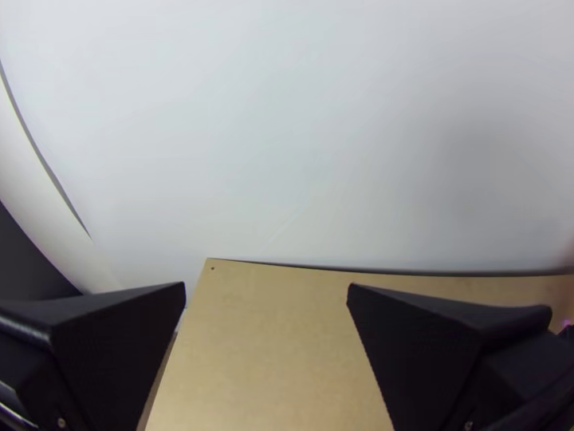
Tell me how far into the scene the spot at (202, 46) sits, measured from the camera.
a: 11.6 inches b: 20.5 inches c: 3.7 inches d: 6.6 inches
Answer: a
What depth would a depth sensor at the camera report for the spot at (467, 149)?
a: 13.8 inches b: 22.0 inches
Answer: a
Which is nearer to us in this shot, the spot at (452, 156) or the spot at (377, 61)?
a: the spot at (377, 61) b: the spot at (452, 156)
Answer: a
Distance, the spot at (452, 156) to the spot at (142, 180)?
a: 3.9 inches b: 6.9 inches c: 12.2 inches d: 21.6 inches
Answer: d
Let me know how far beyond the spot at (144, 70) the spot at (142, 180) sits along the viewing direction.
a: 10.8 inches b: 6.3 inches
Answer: b
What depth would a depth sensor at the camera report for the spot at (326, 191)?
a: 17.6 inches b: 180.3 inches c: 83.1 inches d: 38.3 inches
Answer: a
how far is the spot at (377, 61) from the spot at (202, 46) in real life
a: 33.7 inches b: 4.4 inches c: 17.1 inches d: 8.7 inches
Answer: d
